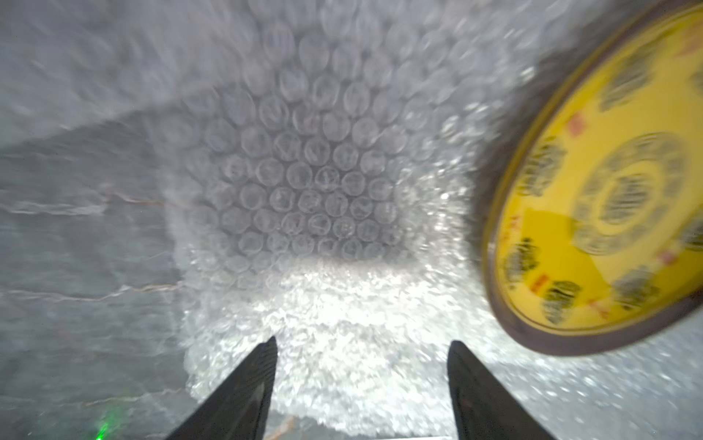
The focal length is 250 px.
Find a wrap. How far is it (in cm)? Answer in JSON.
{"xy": [304, 183], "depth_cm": 10.0}
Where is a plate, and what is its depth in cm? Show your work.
Pixel: (608, 198)
Opposite edges: (592, 54), (592, 354)
Size in the image = 354 - 54 = 300 px
Real size: about 13.9 cm
Distance = focal length * real size / size in the image = 250 * 13.9 / 300 = 11.6 cm
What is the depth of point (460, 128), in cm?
9.7
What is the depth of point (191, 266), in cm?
10.8
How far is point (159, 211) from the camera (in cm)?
9.8
